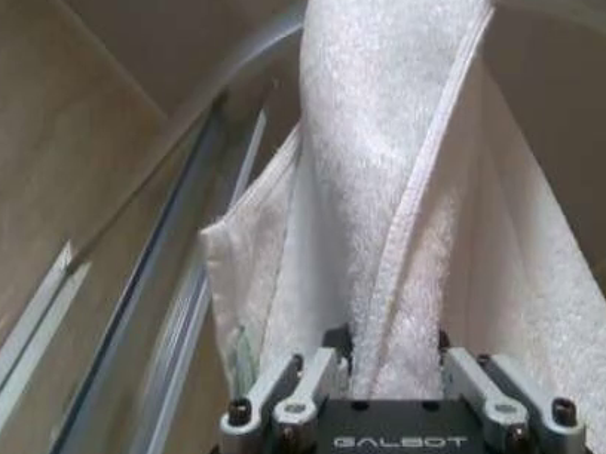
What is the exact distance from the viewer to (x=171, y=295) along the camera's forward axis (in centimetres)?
38.7

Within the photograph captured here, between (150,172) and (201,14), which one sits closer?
(150,172)

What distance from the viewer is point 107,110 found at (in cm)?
94.7

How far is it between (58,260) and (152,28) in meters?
0.37

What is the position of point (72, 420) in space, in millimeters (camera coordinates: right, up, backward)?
(-146, -92, -334)

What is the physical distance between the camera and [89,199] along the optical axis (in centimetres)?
86.0

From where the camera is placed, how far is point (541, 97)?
0.84m

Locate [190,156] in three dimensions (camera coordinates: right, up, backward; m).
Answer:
(-0.113, 0.055, -0.506)

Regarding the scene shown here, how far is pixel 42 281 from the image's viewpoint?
741 mm

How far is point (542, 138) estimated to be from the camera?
0.87 m

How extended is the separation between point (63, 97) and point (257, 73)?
51.5cm

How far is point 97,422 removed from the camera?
1.082ft

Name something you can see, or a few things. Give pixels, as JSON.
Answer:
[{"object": "white terry towel", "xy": [392, 152]}]

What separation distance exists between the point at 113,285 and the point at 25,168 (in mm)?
199

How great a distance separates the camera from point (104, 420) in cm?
33.0

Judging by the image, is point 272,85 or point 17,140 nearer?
point 272,85

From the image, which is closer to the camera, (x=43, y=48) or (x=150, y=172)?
(x=150, y=172)

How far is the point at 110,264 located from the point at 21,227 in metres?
0.14
